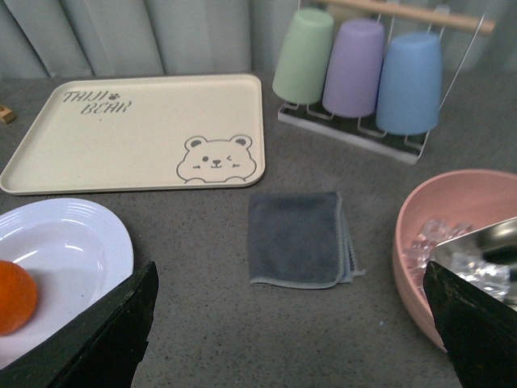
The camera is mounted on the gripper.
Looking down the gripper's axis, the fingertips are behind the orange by 6.1 in.
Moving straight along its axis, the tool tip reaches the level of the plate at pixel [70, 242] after 9.2 in.
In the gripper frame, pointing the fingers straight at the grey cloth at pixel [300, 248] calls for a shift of 1.6 in to the right and 6.7 in down.
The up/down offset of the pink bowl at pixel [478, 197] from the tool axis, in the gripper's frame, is 4.0 in down.
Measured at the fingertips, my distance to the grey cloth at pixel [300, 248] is 11.1 in.
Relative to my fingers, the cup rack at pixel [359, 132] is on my right.
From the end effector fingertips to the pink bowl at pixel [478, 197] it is 13.0 in.
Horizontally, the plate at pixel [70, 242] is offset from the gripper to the left.
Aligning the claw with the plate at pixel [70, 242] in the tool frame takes 9.4 in to the left and 6.8 in down.
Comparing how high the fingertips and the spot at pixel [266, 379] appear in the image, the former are higher.
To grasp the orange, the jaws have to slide left.
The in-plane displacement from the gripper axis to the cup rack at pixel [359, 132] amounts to 5.8 in to the right and 3.6 in down.
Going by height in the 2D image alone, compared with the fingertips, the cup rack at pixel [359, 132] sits higher.
